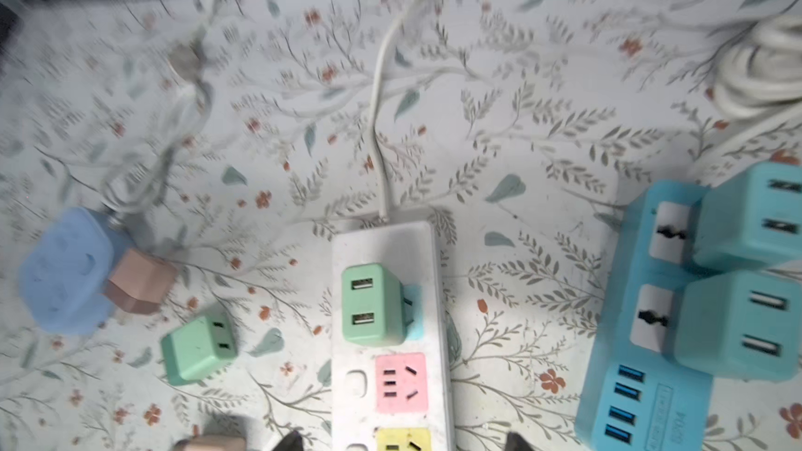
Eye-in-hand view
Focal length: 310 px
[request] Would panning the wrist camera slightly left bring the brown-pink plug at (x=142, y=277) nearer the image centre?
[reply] Yes.
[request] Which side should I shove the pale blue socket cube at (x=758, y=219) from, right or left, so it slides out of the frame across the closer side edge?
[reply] Left.
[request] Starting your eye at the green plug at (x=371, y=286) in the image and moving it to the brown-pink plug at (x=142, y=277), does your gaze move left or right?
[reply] Left.
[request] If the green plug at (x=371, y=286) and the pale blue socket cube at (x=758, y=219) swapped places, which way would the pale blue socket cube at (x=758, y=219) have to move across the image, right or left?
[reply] Left.
